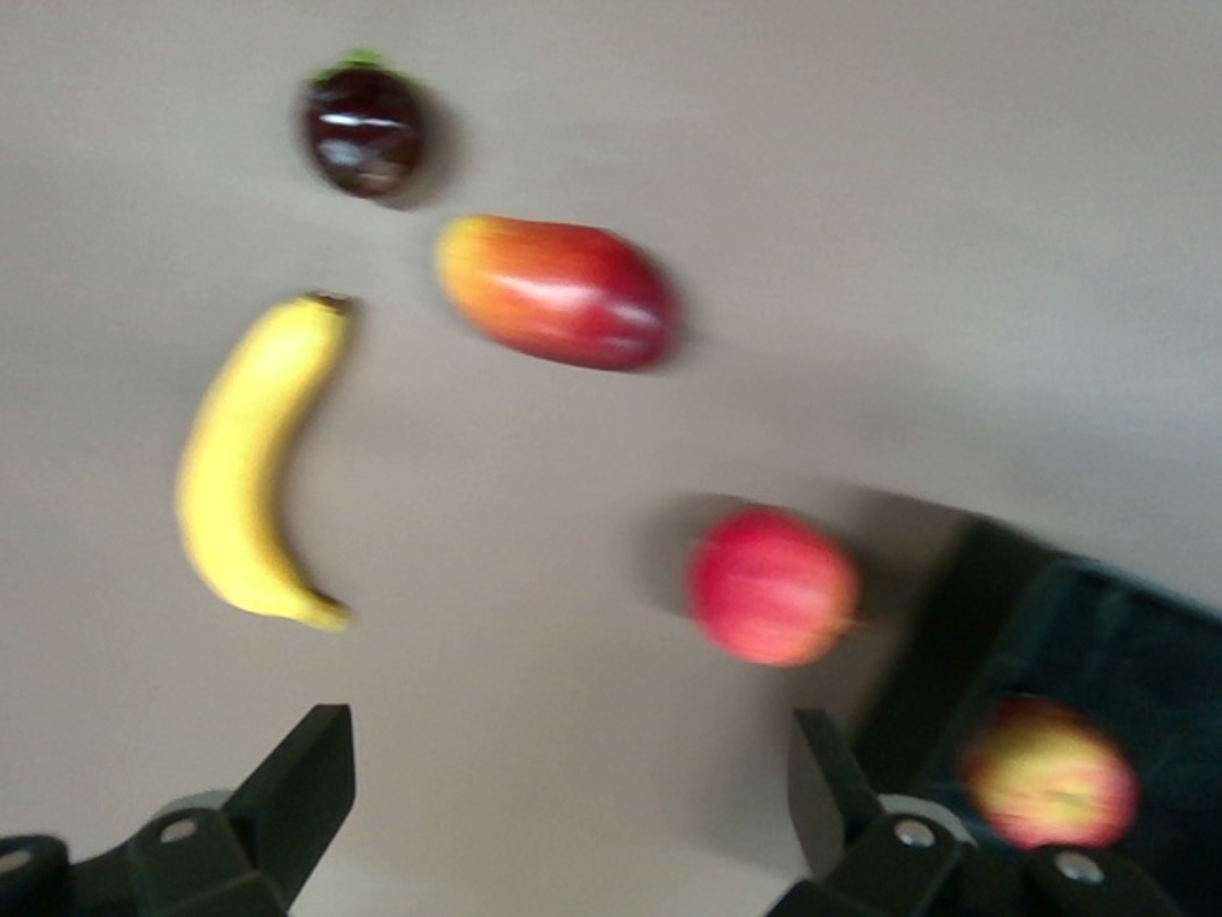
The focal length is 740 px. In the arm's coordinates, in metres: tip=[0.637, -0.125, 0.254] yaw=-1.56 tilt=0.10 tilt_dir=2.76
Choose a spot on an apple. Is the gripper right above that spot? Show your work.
Apple: pixel (1049, 774)
Spot straight below the gripper: (616, 494)
Offset right in the picture ≈ 0.220 m
Offset up in the picture ≈ -0.134 m
Picture right, in the arm's axes = (cos(yaw), sin(yaw)) = (cos(-1.56), sin(-1.56)) = (0.011, -1.000)
Picture up, in the arm's axes = (-sin(yaw), cos(yaw)) = (1.000, 0.011)
Move = offset right · picture right + offset up · picture up = 0.220 · (0.011, -1.000) + (-0.134) · (1.000, 0.011) = (-0.132, -0.221) m
Target = tip + move = (0.637, -0.125) + (-0.132, -0.221) = (0.505, -0.346) m
Length of the move = √((-0.132)² + (-0.221)²) = 0.257 m
Lined up (within 0.02 m)? 0.257 ≥ 0.02, so no
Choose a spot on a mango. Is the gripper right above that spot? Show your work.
Mango: pixel (558, 291)
Spot straight below the gripper: (616, 494)
Offset right in the picture ≈ -0.022 m
Offset up in the picture ≈ 0.109 m
Picture right, in the arm's axes = (cos(yaw), sin(yaw)) = (cos(-1.56), sin(-1.56)) = (0.011, -1.000)
Picture up, in the arm's axes = (-sin(yaw), cos(yaw)) = (1.000, 0.011)
Move = offset right · picture right + offset up · picture up = -0.022 · (0.011, -1.000) + 0.109 · (1.000, 0.011) = (0.109, 0.023) m
Target = tip + move = (0.637, -0.125) + (0.109, 0.023) = (0.746, -0.102) m
Length of the move = √(0.109² + 0.023²) = 0.111 m
Lined up (within 0.02 m)? 0.111 ≥ 0.02, so no
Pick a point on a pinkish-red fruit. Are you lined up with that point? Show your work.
Pinkish-red fruit: pixel (774, 587)
Spot straight below the gripper: (616, 494)
Offset right in the picture ≈ 0.077 m
Offset up in the picture ≈ -0.030 m
Picture right, in the arm's axes = (cos(yaw), sin(yaw)) = (cos(-1.56), sin(-1.56)) = (0.011, -1.000)
Picture up, in the arm's axes = (-sin(yaw), cos(yaw)) = (1.000, 0.011)
Move = offset right · picture right + offset up · picture up = 0.077 · (0.011, -1.000) + (-0.030) · (1.000, 0.011) = (-0.029, -0.077) m
Target = tip + move = (0.637, -0.125) + (-0.029, -0.077) = (0.608, -0.202) m
Length of the move = √((-0.029)² + (-0.077)²) = 0.082 m
Lined up (within 0.02 m)? 0.082 ≥ 0.02, so no
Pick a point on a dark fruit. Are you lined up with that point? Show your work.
Dark fruit: pixel (367, 128)
Spot straight below the gripper: (616, 494)
Offset right in the picture ≈ -0.107 m
Offset up in the picture ≈ 0.184 m
Picture right, in the arm's axes = (cos(yaw), sin(yaw)) = (cos(-1.56), sin(-1.56)) = (0.011, -1.000)
Picture up, in the arm's axes = (-sin(yaw), cos(yaw)) = (1.000, 0.011)
Move = offset right · picture right + offset up · picture up = -0.107 · (0.011, -1.000) + 0.184 · (1.000, 0.011) = (0.183, 0.109) m
Target = tip + move = (0.637, -0.125) + (0.183, 0.109) = (0.820, -0.016) m
Length of the move = √(0.183² + 0.109²) = 0.213 m
Lined up (within 0.02 m)? 0.213 ≥ 0.02, so no
